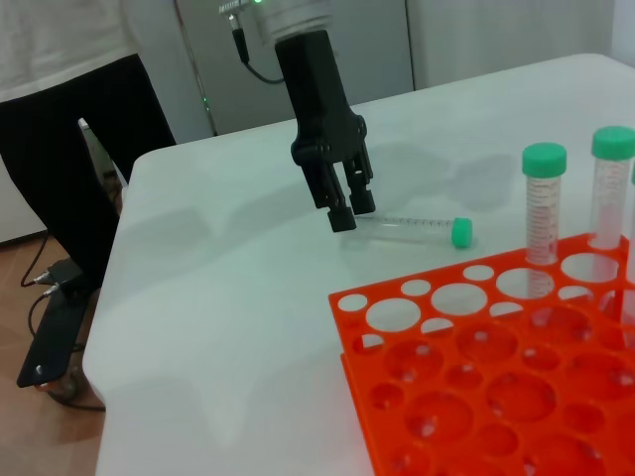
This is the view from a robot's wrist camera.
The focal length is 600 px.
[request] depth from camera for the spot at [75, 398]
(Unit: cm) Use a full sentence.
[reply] The estimated depth of the spot at [75, 398] from the camera is 145.2 cm.
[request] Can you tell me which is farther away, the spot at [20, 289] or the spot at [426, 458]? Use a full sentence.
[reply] Between the spot at [20, 289] and the spot at [426, 458], the one lying at greater depth is the spot at [20, 289].
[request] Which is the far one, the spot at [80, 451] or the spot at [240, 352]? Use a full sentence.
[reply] Between the spot at [80, 451] and the spot at [240, 352], the object deeper in the scene is the spot at [80, 451].
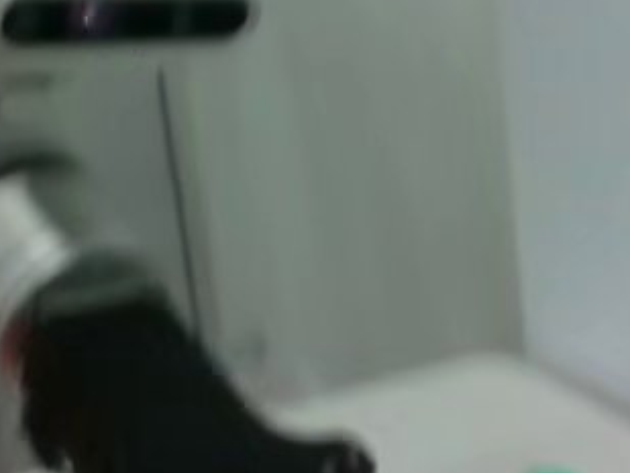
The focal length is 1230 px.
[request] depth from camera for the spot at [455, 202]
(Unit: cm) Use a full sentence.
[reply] The estimated depth of the spot at [455, 202] from the camera is 106.1 cm.
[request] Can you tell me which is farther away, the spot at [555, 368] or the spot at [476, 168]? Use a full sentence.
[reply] Between the spot at [555, 368] and the spot at [476, 168], the one lying at greater depth is the spot at [476, 168].
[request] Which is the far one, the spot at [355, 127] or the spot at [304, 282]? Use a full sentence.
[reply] Between the spot at [355, 127] and the spot at [304, 282], the object deeper in the scene is the spot at [304, 282].
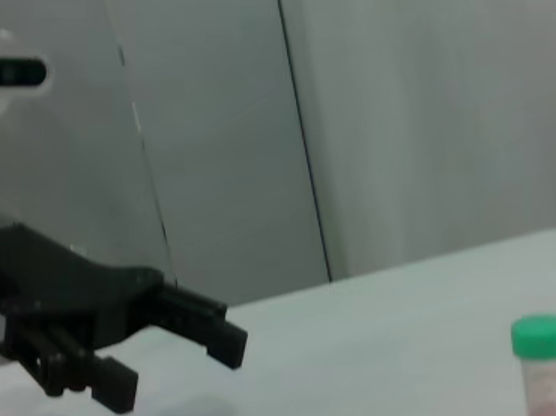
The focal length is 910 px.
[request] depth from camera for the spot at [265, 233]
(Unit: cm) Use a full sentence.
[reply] The estimated depth of the spot at [265, 233] from the camera is 190.0 cm.
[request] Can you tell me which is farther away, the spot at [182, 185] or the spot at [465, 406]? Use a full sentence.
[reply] Between the spot at [182, 185] and the spot at [465, 406], the one lying at greater depth is the spot at [182, 185].
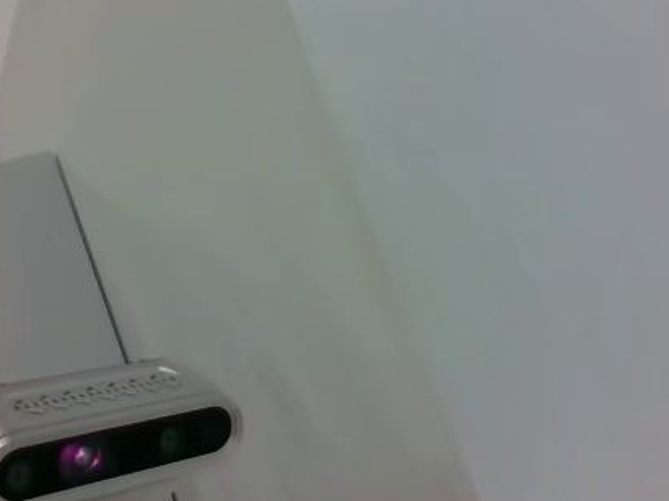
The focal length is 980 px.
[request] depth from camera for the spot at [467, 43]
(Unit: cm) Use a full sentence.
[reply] The estimated depth of the spot at [467, 43] from the camera is 71.1 cm.
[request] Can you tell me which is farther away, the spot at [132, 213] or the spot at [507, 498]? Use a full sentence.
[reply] Between the spot at [132, 213] and the spot at [507, 498], the one lying at greater depth is the spot at [132, 213].
